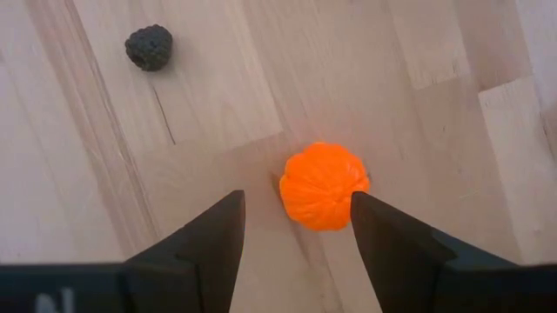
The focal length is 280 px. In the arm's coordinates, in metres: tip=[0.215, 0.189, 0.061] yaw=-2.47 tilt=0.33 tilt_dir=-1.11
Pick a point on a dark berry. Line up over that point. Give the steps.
Dark berry: at (149, 46)
Where the gripper would land: (290, 185)
Error right in the picture ≈ -0.076 m
Error up in the picture ≈ 0.076 m
Picture right, in the arm's axes = (cos(yaw), sin(yaw)) = (cos(-2.47), sin(-2.47)) = (-0.783, -0.622)
Picture up, in the arm's axes = (-sin(yaw), cos(yaw)) = (0.622, -0.783)
Move = error right × picture right + error up × picture up = -0.076 × (-0.783, -0.622) + 0.076 × (0.622, -0.783) = (0.107, -0.012) m
New position = tip + move = (0.215, 0.189) + (0.107, -0.012) = (0.322, 0.177) m
Length of the move = √(0.107² + (-0.012)²) = 0.108 m
Lined up before the move (within 0.02 m)? 0.108 ≥ 0.02, so no
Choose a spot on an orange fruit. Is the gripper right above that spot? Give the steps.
Orange fruit: at (324, 186)
Where the gripper would land: (290, 185)
Error right in the picture ≈ 0.018 m
Error up in the picture ≈ 0.000 m
Picture right, in the arm's axes = (cos(yaw), sin(yaw)) = (cos(-2.47), sin(-2.47)) = (-0.783, -0.622)
Picture up, in the arm's axes = (-sin(yaw), cos(yaw)) = (0.622, -0.783)
Move = error right × picture right + error up × picture up = 0.018 × (-0.783, -0.622) + 0.000 × (0.622, -0.783) = (-0.014, -0.011) m
New position = tip + move = (0.215, 0.189) + (-0.014, -0.011) = (0.201, 0.178) m
Length of the move = √((-0.014)² + (-0.011)²) = 0.018 m
Lined up (within 0.02 m)? 0.018 < 0.02, so yes
